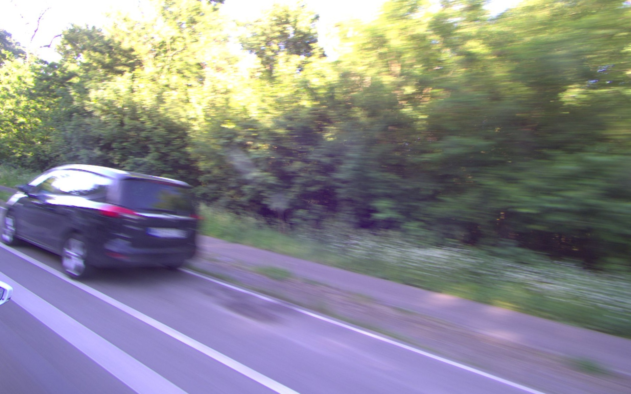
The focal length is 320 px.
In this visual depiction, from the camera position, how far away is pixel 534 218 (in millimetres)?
8085

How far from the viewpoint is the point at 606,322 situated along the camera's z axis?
6070mm

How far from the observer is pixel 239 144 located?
13281mm

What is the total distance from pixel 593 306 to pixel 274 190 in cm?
948

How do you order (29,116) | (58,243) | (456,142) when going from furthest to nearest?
(29,116)
(456,142)
(58,243)

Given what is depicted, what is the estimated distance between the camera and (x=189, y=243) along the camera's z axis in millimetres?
5397

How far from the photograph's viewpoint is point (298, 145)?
42.1 ft

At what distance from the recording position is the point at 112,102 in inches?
645

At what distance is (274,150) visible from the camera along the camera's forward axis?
1215 centimetres

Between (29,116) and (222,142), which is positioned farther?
(29,116)

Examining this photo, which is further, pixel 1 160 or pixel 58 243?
pixel 1 160

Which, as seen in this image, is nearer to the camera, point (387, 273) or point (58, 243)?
point (58, 243)

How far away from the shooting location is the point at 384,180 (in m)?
9.50

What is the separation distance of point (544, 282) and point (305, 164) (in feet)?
26.4

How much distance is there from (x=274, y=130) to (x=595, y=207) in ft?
34.7

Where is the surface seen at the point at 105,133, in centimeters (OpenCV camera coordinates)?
(-1063, -351, 1635)

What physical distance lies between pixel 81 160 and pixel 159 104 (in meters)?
5.64

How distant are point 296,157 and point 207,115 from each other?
4.68m

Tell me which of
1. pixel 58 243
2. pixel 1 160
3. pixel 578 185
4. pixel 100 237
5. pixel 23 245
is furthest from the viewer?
pixel 1 160

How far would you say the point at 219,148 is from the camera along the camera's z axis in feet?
50.1

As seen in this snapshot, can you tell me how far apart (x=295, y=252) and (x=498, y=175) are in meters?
5.98

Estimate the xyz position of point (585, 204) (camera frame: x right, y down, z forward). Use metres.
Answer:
(5.45, -0.02, 6.58)

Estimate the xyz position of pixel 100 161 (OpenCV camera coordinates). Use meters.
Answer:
(-11.87, -2.36, 17.74)
